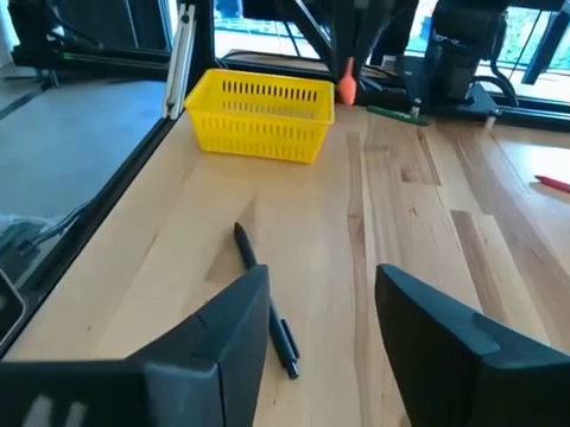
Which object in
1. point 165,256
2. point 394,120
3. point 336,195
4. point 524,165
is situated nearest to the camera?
point 165,256

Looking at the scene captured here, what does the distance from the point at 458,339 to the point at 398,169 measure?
1.274 feet

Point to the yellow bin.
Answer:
(264, 115)

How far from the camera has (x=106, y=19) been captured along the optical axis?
2411 millimetres

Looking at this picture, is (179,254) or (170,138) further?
(170,138)

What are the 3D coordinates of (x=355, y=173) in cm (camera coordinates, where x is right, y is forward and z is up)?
(7.7, 41.9, 4.3)

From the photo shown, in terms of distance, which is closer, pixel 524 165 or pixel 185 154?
pixel 185 154

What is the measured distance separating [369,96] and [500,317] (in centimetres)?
35.9

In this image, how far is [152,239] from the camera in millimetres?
320

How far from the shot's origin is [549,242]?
0.35 m

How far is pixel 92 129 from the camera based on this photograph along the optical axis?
2.05 meters

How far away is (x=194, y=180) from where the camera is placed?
38.6 cm

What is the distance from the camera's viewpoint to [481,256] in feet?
1.09

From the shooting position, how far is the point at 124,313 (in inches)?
10.38

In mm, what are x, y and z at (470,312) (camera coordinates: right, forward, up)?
(36, 75, -19)

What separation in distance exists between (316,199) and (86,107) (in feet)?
7.53

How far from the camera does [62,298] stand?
0.27m

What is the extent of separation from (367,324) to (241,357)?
218mm
